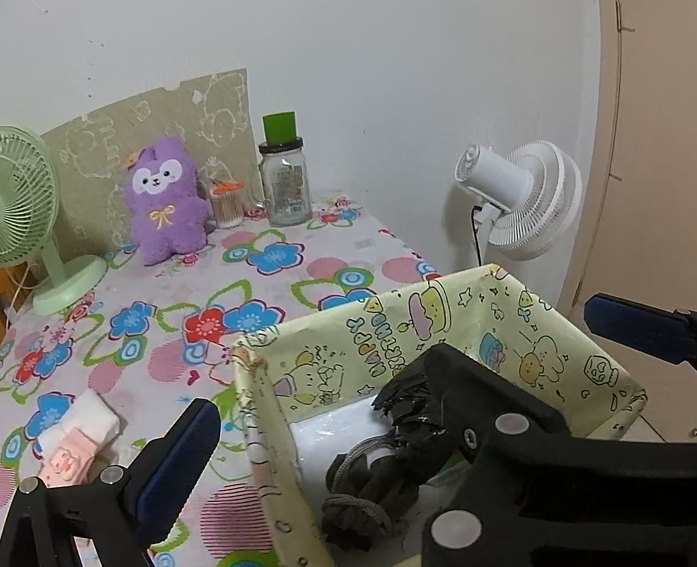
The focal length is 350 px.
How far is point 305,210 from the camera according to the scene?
0.56m

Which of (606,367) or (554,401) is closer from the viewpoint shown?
(606,367)

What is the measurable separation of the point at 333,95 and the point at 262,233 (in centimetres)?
31.4

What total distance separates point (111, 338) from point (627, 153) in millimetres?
1304

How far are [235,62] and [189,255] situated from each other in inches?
14.18

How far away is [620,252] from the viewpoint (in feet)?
2.86

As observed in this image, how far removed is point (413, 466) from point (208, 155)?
2.032 feet

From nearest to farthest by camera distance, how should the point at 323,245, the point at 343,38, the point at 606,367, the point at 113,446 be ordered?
the point at 606,367 < the point at 113,446 < the point at 323,245 < the point at 343,38

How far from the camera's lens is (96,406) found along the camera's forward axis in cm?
24.0

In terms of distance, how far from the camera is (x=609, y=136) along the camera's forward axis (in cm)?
78.7

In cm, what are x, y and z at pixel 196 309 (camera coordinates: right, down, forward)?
(-18.3, 3.0, 38.7)

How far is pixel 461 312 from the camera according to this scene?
243 mm

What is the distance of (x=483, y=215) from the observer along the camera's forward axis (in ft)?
2.29

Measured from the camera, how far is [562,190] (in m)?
0.56

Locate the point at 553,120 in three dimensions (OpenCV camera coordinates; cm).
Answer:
(59.7, -49.5, 81.0)

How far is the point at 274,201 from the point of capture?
21.13 inches

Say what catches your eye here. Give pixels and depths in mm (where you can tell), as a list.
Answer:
- small toothpick jar [227, 201]: 564 mm
- yellow cartoon-print box [402, 327]: 230 mm
- cord [370, 503]
- green desk fan [4, 204]
- white floor fan [520, 198]: 655 mm
- purple plush [164, 198]: 484 mm

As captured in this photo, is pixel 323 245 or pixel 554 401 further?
pixel 323 245
